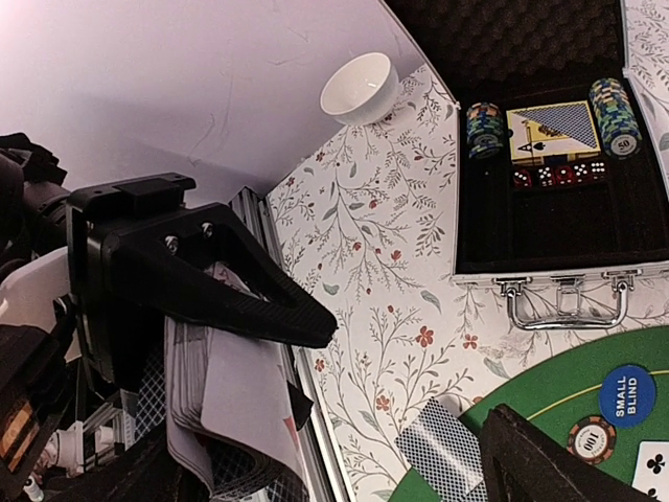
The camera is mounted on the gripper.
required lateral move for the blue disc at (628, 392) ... right
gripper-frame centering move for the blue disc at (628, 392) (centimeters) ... right: 22.0, down: 9.3
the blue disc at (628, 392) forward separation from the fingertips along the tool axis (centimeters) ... 6.4
